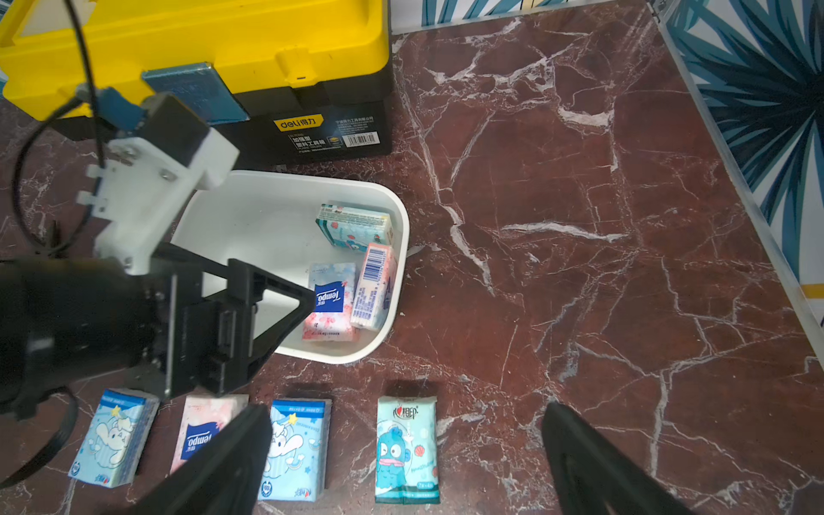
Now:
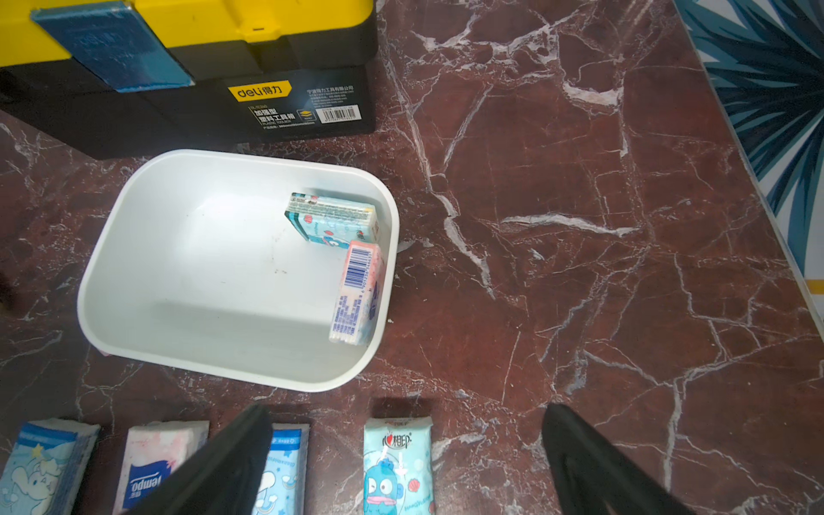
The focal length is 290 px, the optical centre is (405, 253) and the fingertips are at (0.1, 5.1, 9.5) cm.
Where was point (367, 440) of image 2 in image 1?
[380, 412]
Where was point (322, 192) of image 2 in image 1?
[346, 204]
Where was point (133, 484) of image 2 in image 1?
[189, 440]
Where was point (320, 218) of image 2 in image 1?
[344, 224]
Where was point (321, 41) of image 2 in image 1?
[348, 84]
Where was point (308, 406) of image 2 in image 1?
[331, 385]
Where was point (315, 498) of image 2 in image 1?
[335, 463]
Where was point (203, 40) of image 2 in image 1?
[259, 87]
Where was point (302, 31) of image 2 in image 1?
[334, 78]
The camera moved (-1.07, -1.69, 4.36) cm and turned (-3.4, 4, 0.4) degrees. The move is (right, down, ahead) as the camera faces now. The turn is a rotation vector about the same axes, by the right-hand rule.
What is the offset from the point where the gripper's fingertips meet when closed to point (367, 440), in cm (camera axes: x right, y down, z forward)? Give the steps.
Match in image 1: (380, 412)
Lens distortion: small
Corrected for the turn = (380, 412) rotated by (3.4, -4, -0.4) degrees = (362, 392)
Parallax in y = 392 - 440 = -48 px
Pixels from centre = 392 - 253 = 139 px
Depth = (focal length * move down - pixels from centre * move ahead) / parallax = (290 * (-1.69) - 139 * 4.36) / (-48) = (-490.1 - 606.04) / (-48) = -1096.14 / (-48) = 22.8 cm
Right of the camera: about -3.0 cm
Down from the camera: about 13.7 cm
Offset = (right, down, depth) - fingertips = (-3.0, 13.7, 22.8) - (0.1, 5.1, 9.5) = (-3.1, 8.6, 13.3) cm
Between the fingers? no
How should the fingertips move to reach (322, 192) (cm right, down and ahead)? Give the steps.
Match in image 1: (346, 204)
Lens distortion: small
Corrected for the turn = (346, 204) rotated by (3.4, -4, -0.4) degrees = (323, 186)
Parallax in y = 186 - 192 = -6 px, too small to triangulate
Depth: about 27.1 cm
Right of the camera: about -7.7 cm
Down from the camera: about -5.3 cm
Offset = (right, down, depth) - fingertips = (-7.7, -5.3, 27.1) - (0.1, 5.1, 9.5) = (-7.8, -10.4, 17.6) cm
Between the fingers? no
